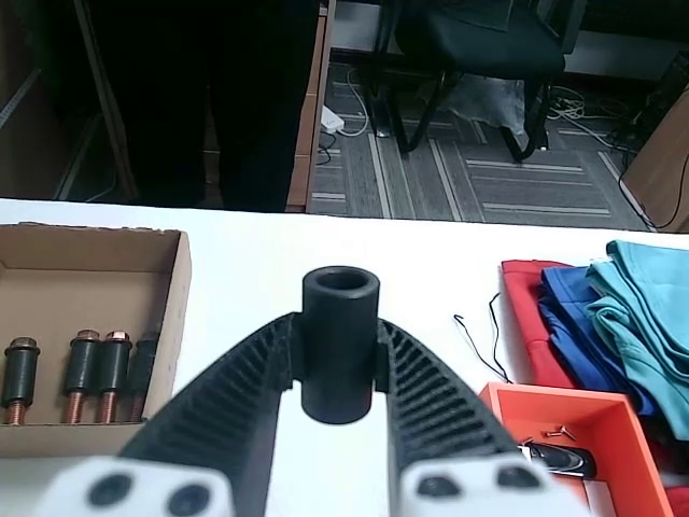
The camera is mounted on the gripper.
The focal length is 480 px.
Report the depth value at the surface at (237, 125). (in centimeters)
~89.0 centimetres

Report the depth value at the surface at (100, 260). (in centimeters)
~38.8 centimetres

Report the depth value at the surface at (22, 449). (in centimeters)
~29.1 centimetres

